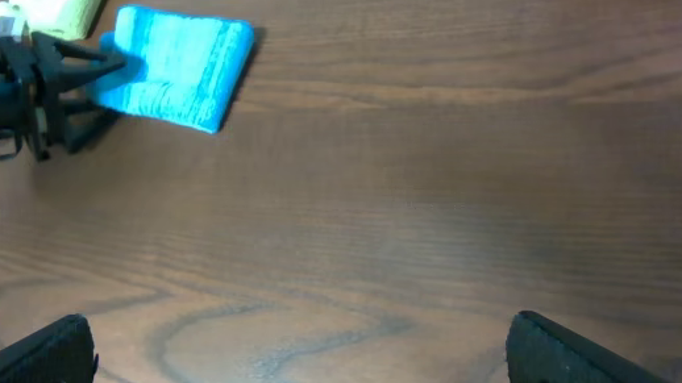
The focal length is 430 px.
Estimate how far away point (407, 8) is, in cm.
40.7
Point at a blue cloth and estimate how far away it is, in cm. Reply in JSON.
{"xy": [186, 50], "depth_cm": 42.4}
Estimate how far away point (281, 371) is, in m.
0.307
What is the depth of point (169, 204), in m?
0.395
